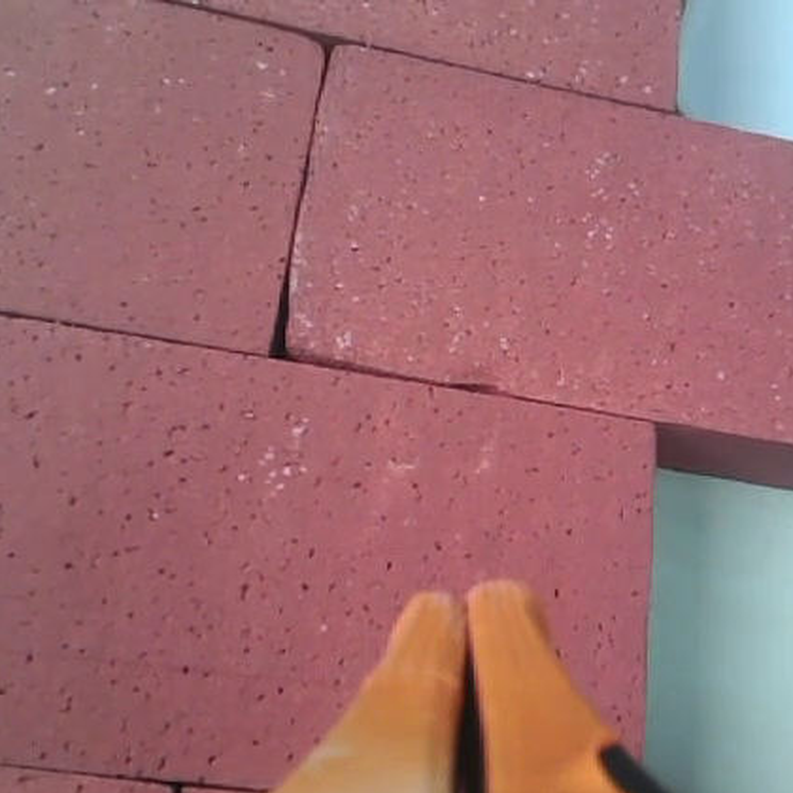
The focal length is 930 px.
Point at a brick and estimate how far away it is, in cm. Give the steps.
Pixel: (255, 548)
Edges: (229, 784), (274, 369)
Apparent size = sqrt((274 - 229)**2 + (784 - 369)**2) = 417 px
Physical size ~ 11.7 cm
Distance = focal length * physical size / apparent size = 930 * 11.7 / 417 = 26.1 cm
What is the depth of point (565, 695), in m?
0.090
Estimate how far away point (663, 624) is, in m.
0.336
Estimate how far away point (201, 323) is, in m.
0.285
